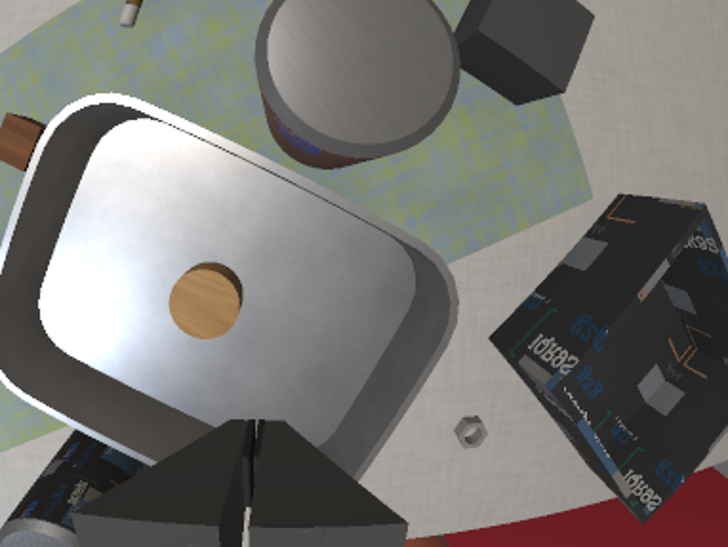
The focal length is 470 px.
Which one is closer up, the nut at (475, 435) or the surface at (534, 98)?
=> surface at (534, 98)
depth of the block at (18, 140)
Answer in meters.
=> 0.198
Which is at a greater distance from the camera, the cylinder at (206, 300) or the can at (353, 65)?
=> cylinder
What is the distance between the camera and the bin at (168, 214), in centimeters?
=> 24.4
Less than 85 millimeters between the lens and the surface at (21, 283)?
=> Nope
